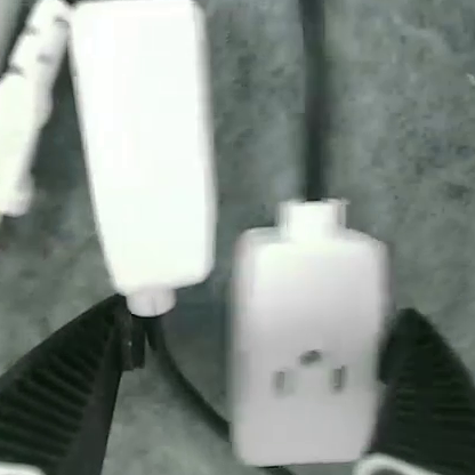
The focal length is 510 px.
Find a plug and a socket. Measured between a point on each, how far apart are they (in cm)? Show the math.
Plug: at (0, 167), depth ≈ 9.7 cm
Socket: at (308, 348), depth ≈ 11.0 cm
Difference across the image ≈ 7.2 cm
Depth difference = 11.0 − 9.7 = 1.3 cm
Distance = √(difference across the image² + depth difference²) = √(7.2² + 1.3²) = 7.3 cm
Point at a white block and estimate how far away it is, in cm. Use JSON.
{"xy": [144, 137], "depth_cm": 9.4}
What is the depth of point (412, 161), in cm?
11.7
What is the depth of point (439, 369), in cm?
10.0
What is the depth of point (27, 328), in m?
0.121
